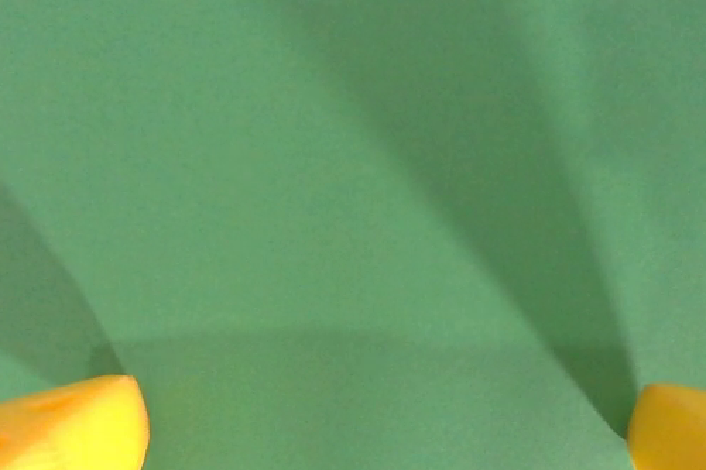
Estimate how much forward motion is left before the fingertips draw level with the green paper at pixel x=387, y=182. (in cm) It's 1.2 cm.
To point the jaws dead-on at the green paper at pixel x=387, y=182, how much should they move horizontally and vertically in the end effector's frame (cm)? About 0.1 cm left and 3.7 cm up.
